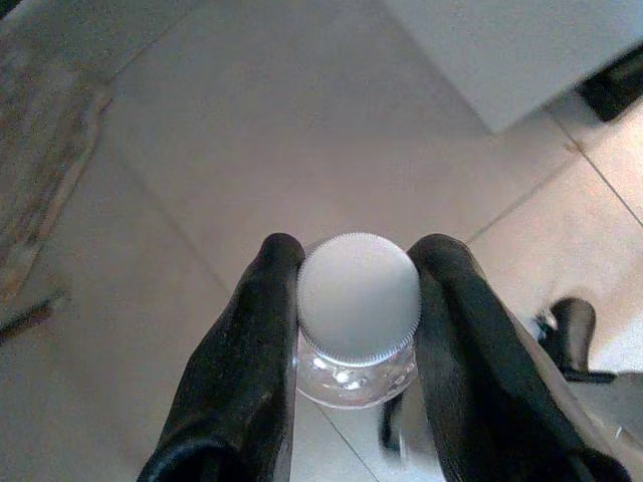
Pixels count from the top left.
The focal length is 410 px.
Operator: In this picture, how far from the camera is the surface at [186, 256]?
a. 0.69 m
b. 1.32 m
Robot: a
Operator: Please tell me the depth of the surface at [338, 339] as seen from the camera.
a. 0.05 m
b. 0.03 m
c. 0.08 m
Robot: c
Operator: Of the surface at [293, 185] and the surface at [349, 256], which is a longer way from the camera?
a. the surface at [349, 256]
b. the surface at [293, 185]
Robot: b
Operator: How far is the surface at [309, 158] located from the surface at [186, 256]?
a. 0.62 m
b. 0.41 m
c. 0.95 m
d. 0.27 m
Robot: d
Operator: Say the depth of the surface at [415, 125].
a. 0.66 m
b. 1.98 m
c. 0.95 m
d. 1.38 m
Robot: a
